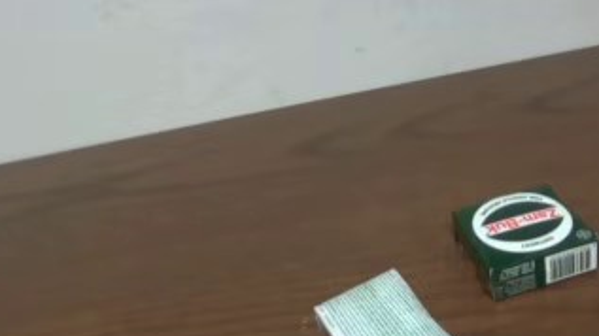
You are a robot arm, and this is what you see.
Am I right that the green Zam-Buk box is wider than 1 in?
yes
